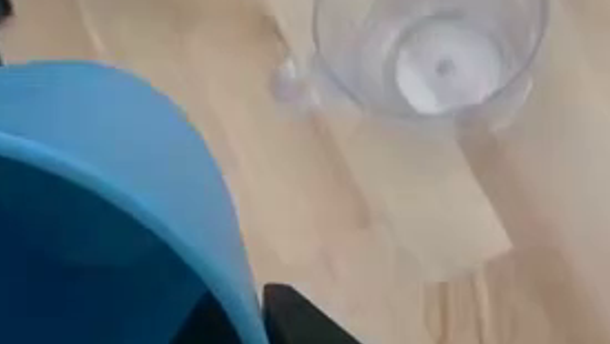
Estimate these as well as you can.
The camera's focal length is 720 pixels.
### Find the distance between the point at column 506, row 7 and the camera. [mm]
It's roughly 322 mm from the lens.

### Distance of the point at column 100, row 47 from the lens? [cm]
Close to 37.8 cm.

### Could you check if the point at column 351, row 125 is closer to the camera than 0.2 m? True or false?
false

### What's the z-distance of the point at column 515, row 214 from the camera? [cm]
Maybe 30.9 cm.

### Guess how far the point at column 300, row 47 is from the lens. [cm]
Depth: 34.6 cm.

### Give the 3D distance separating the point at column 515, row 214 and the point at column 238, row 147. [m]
That's roughly 0.127 m.

